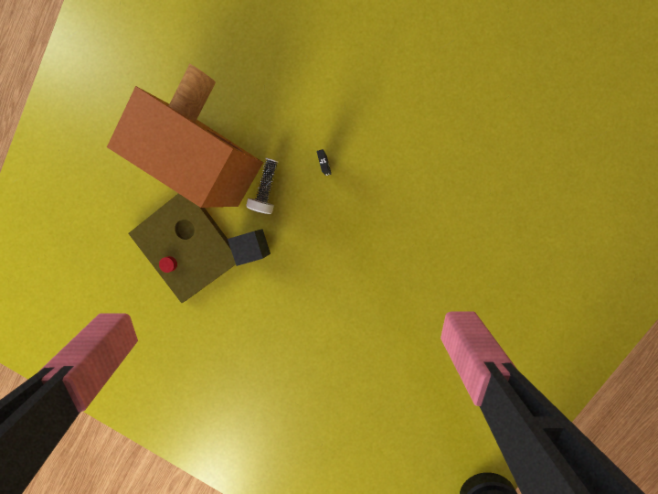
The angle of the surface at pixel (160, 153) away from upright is 90 deg.
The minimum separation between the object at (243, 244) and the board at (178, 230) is 0.5 cm.
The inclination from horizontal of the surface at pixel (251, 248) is 0 deg.
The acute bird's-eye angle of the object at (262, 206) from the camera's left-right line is 73 deg.
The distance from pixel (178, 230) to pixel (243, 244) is 12.2 cm.
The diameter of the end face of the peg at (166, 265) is 2.4 cm.
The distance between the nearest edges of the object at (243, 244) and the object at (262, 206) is 2.7 cm.
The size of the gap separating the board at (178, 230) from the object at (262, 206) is 6.2 cm.
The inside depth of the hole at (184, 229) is 0.9 cm.
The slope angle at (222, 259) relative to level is 0 deg.
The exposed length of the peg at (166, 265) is 1.0 cm.
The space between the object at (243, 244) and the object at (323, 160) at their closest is 12.5 cm.
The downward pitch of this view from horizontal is 81 deg.
